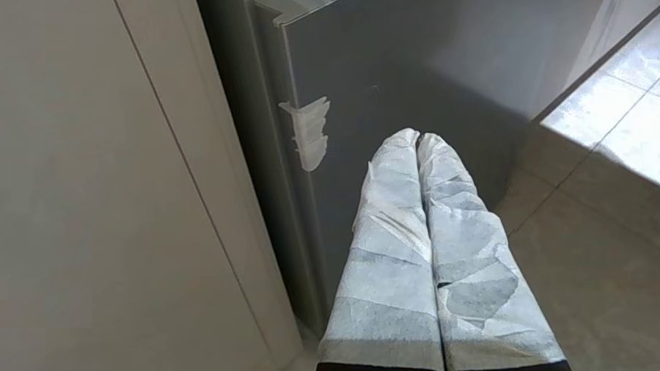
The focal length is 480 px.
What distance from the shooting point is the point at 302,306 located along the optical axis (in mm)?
973

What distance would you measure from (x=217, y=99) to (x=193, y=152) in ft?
0.223

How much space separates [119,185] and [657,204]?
135.5cm

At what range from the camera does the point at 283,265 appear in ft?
2.902

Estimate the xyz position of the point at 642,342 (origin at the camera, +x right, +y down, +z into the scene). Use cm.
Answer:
(69.7, 35.1, 103.2)

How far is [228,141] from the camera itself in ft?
1.967

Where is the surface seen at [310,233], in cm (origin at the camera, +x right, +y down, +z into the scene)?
(-2.7, 6.9, 71.2)

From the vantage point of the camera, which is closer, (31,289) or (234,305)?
(31,289)

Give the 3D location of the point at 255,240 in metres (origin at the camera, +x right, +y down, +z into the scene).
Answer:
(-0.111, 0.083, 0.750)

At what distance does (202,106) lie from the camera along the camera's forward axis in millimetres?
546

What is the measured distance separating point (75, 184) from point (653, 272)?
124.8 centimetres

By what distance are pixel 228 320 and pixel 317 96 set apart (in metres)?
0.453

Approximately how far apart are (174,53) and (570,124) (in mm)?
1385

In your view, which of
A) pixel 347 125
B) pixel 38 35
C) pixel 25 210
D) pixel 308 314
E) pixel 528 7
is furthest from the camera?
pixel 308 314

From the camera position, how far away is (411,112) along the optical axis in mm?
686

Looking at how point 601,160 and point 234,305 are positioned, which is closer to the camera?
point 234,305

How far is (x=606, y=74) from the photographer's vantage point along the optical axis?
1.667 m

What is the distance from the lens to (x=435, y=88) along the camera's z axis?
2.287 ft

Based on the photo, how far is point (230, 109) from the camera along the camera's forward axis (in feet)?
2.025

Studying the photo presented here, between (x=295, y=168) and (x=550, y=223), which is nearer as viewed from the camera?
(x=295, y=168)

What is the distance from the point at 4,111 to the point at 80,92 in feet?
0.188

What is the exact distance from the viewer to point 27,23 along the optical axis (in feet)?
1.268

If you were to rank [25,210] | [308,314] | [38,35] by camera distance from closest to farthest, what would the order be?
[38,35] < [25,210] < [308,314]
